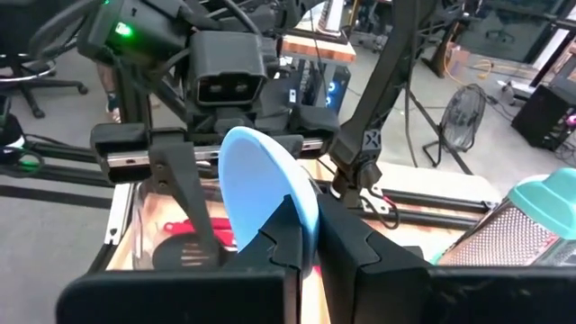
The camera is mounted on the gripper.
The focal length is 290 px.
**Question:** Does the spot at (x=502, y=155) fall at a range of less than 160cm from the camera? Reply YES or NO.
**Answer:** NO

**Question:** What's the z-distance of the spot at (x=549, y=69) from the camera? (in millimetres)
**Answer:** 3816mm

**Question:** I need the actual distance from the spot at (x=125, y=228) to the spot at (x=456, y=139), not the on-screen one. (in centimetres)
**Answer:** 256.9cm

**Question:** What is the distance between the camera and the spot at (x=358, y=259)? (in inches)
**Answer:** 2.4in

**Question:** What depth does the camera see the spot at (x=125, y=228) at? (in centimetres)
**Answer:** 45.2cm

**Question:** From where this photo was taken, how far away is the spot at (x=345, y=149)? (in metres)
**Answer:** 0.475m

